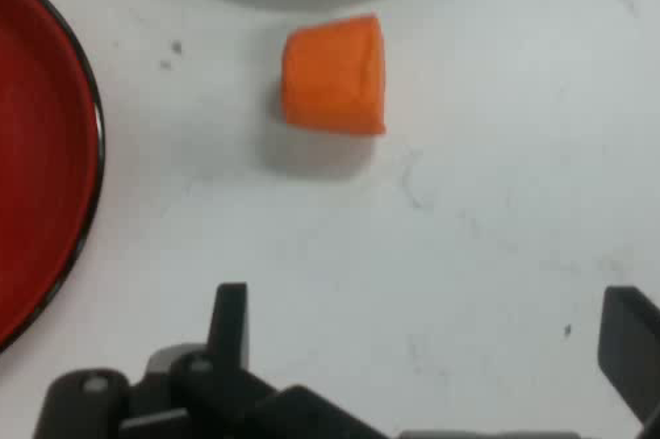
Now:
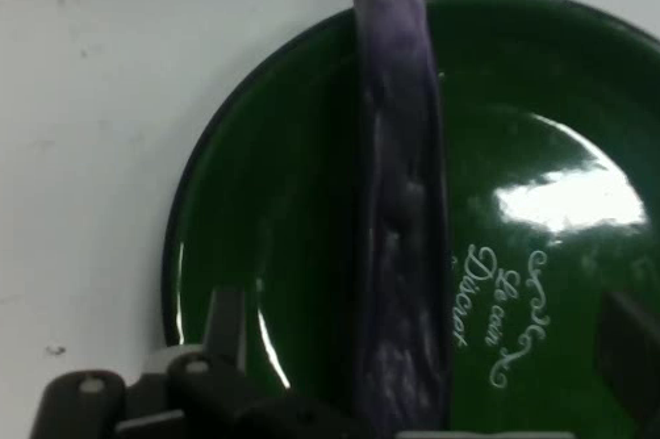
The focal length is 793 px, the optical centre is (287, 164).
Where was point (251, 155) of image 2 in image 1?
out of view
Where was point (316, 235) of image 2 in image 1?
out of view
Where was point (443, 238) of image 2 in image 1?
out of view
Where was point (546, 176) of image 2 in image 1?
out of view
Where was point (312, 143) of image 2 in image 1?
out of view
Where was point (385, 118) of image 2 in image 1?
out of view
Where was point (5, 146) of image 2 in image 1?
out of view
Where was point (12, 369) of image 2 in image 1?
out of view
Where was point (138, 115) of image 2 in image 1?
out of view
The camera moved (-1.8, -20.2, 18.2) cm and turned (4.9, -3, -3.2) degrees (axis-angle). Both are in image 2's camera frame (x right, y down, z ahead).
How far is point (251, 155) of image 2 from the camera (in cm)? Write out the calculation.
In image 1: out of view, so can't triangulate
Depth by eye ~ 30.4 cm
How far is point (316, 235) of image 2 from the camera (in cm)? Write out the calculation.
In image 1: out of view, so can't triangulate
Depth by eye ~ 30.4 cm
